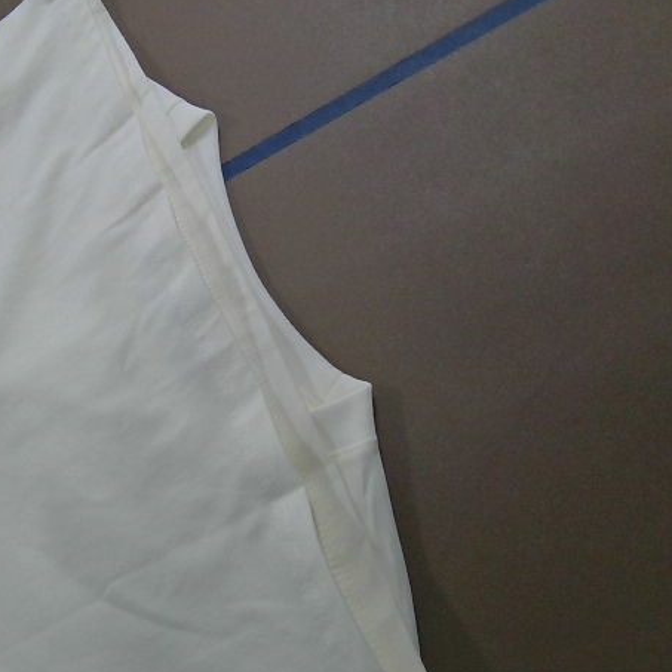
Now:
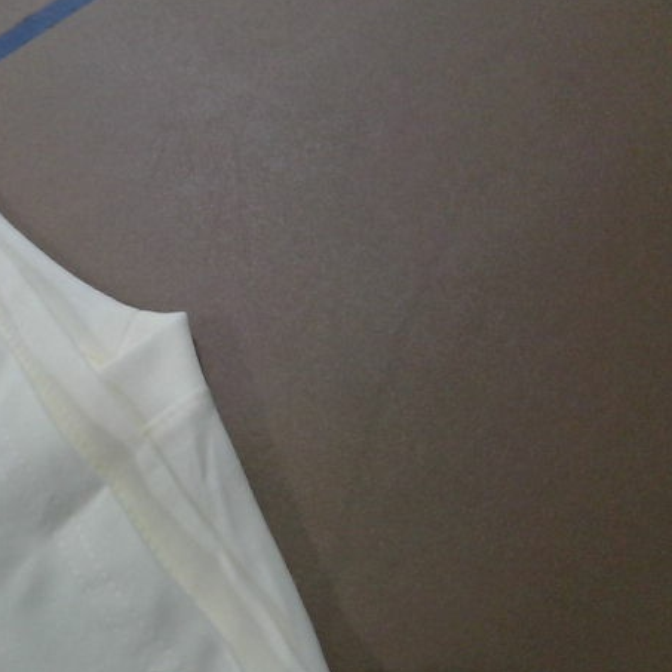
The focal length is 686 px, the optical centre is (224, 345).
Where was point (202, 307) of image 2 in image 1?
[384, 379]
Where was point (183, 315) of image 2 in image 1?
[369, 385]
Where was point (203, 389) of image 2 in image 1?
[374, 438]
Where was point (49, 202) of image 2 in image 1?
[294, 281]
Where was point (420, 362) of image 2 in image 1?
[522, 452]
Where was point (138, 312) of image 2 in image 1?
[342, 374]
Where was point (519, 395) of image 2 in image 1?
[584, 491]
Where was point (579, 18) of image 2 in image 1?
out of view
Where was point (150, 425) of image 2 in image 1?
[337, 452]
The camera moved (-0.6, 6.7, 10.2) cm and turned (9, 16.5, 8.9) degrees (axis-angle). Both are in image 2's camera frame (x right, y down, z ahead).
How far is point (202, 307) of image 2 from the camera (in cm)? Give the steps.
Same point in image 1: (384, 379)
Lens distortion: small
Corrected for the turn = (384, 379) rotated by (-9, -16.5, -8.9) degrees = (197, 477)
Disparity in y = 477 − 307 = 170 px
Pixels from centre = 477 − 345 = 132 px
Depth = (focal length × move down − pixels from centre × move ahead) ÷ disparity = (686 × 6.7 − 132 × 10.2) ÷ 170 = (4596.2 − 1346.4) ÷ 170 = 3249.8 ÷ 170 = 19.1 cm
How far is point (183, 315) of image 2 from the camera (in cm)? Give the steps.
Same point in image 1: (369, 385)
Lens distortion: small
Corrected for the turn = (369, 385) rotated by (-9, -16.5, -8.9) degrees = (183, 486)
Disparity in y = 486 − 315 = 171 px
Pixels from centre = 486 − 345 = 141 px
Depth = (focal length × move down − pixels from centre × move ahead) ÷ disparity = (686 × 6.7 − 141 × 10.2) ÷ 171 = (4596.2 − 1438.2) ÷ 171 = 3158 ÷ 171 = 18.5 cm
